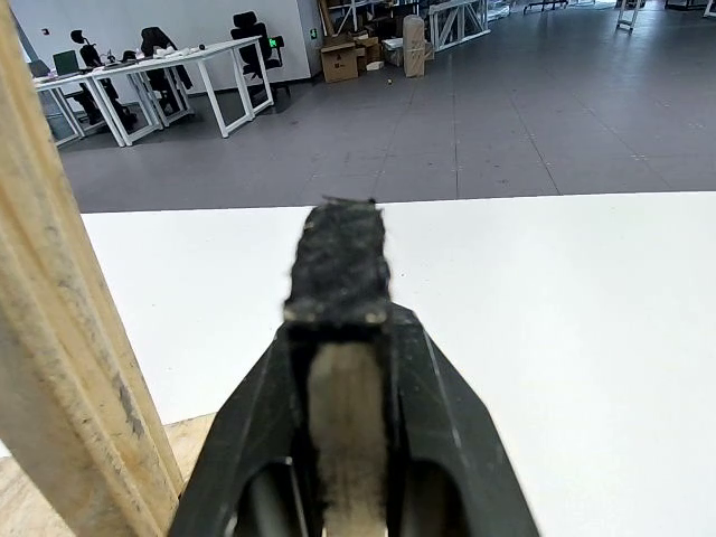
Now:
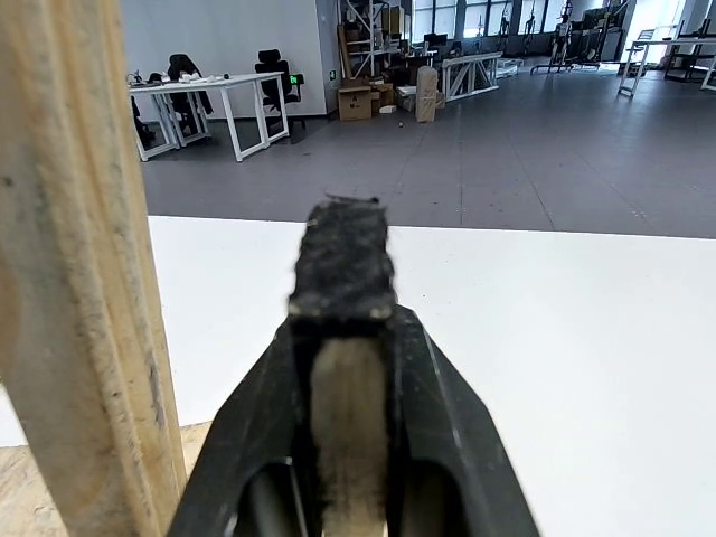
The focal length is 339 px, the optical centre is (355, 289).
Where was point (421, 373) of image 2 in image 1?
on the gripper
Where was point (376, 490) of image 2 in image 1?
on the gripper
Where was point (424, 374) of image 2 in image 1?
on the gripper
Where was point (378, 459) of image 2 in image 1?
on the gripper
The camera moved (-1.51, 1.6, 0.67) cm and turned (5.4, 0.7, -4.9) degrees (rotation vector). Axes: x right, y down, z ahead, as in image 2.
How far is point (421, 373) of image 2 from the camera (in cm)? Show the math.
In image 1: it moves with the camera, so can't triangulate
Depth by eye ≈ 6.8 cm
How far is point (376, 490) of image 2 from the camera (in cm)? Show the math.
In image 1: it moves with the camera, so can't triangulate
Depth by eye ≈ 6.4 cm
